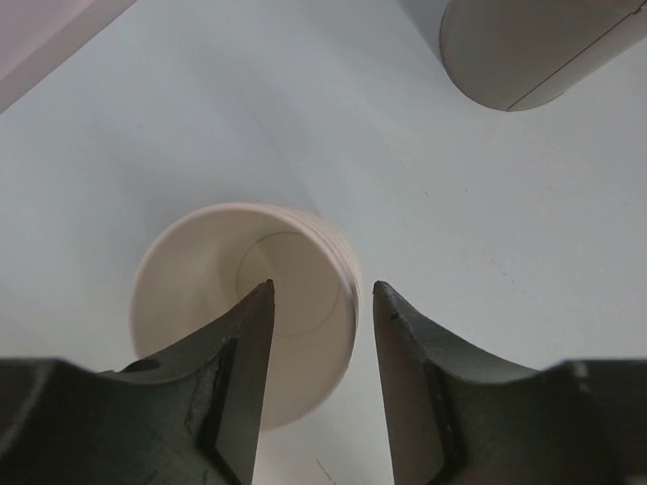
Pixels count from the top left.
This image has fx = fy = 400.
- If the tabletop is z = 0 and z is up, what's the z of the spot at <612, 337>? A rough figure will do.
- 0 centimetres.
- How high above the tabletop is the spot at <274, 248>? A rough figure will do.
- 6 centimetres.
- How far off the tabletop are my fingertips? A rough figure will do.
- 15 centimetres.
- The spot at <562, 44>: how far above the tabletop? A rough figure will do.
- 10 centimetres.
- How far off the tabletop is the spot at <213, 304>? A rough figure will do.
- 10 centimetres.
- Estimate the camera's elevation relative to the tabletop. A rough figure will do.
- 30 centimetres.
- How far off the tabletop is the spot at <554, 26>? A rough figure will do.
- 11 centimetres.
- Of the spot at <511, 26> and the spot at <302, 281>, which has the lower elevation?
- The spot at <302, 281>.
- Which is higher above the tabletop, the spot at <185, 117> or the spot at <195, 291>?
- The spot at <195, 291>.
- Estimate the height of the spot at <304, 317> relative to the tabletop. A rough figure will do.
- 6 centimetres.
